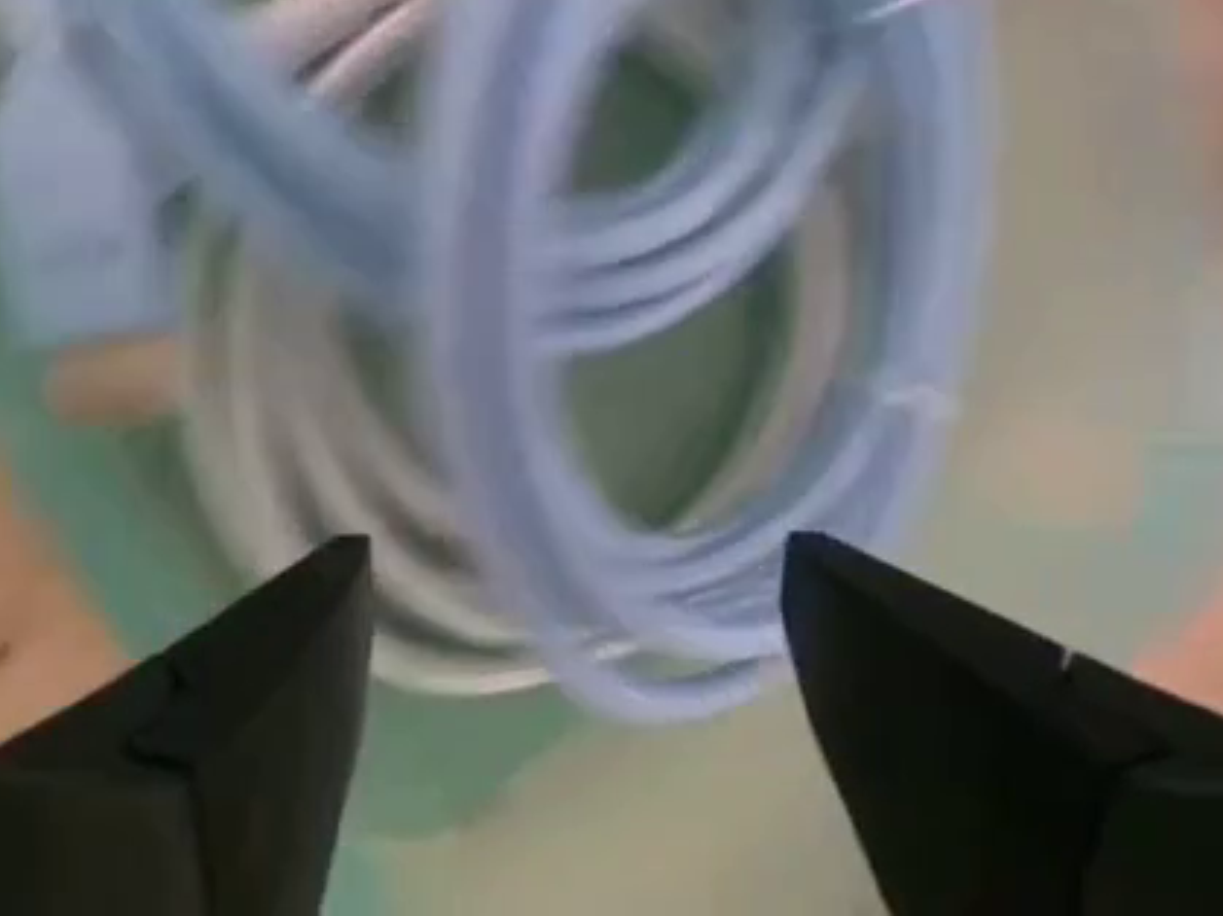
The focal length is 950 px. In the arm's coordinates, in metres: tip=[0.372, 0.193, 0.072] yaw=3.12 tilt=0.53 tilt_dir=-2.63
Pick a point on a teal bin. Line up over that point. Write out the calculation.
Teal bin: pixel (532, 812)
Where the gripper would land: (384, 484)
Gap right in the picture ≈ 0.037 m
Gap up in the picture ≈ -0.075 m
Picture right, in the arm's axes = (cos(yaw), sin(yaw)) = (cos(3.12), sin(3.12)) = (-1.000, 0.022)
Picture up, in the arm's axes = (-sin(yaw), cos(yaw)) = (-0.022, -1.000)
Move = gap right · picture right + gap up · picture up = 0.037 · (-1.000, 0.022) + (-0.075) · (-0.022, -1.000) = (-0.035, 0.076) m
New position = tip + move = (0.372, 0.193) + (-0.035, 0.076) = (0.337, 0.269) m
Length of the move = √((-0.035)² + 0.076²) = 0.084 m
Lined up to begin with (within 0.02 m)? 0.084 ≥ 0.02, so no
